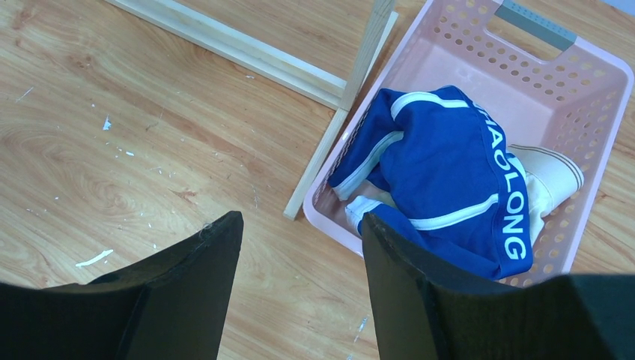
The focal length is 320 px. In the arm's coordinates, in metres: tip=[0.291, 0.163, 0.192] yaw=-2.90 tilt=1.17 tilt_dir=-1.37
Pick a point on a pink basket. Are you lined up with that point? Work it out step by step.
Pink basket: pixel (554, 100)
Where the gripper would land if lowered vertically: (293, 251)
Gap right in the picture: about 0.299 m
Gap up in the picture: about 0.172 m
Picture right, in the arm's axes = (cos(yaw), sin(yaw)) = (cos(-2.90), sin(-2.90)) = (-0.971, -0.239)
Picture up, in the arm's axes = (-sin(yaw), cos(yaw)) = (0.239, -0.971)
Move = gap right * picture right + gap up * picture up = 0.299 * (-0.971, -0.239) + 0.172 * (0.239, -0.971) = (-0.249, -0.238) m
Goal = tip + move = (0.291, 0.163) + (-0.249, -0.238) = (0.042, -0.075) m
Length of the move = sqrt((-0.249)^2 + (-0.238)^2) = 0.344 m
Lined up (within 0.02 m)? 0.344 >= 0.02, so no
